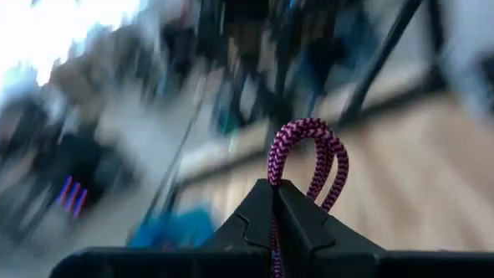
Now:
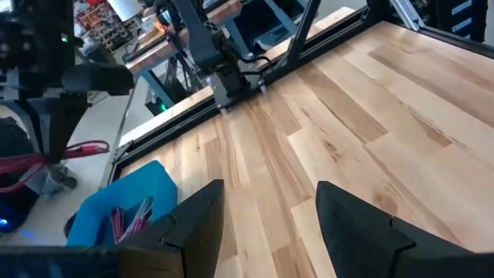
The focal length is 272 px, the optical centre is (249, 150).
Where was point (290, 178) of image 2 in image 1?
hidden
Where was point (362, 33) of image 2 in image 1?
[427, 98]
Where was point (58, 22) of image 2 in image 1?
moved
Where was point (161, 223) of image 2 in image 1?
on the gripper
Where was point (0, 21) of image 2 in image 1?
moved
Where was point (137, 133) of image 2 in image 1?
[198, 158]
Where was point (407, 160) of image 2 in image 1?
hidden
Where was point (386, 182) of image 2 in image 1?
hidden
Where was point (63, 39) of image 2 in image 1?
moved
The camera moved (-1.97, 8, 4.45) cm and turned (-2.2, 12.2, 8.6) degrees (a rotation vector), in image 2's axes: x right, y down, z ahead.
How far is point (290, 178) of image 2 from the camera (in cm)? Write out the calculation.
Match in image 1: hidden, so can't triangulate
Estimated depth ≈ 41.6 cm
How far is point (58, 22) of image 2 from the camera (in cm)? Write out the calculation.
Match in image 1: it moved, so can't triangulate
Estimated depth ≈ 28.4 cm
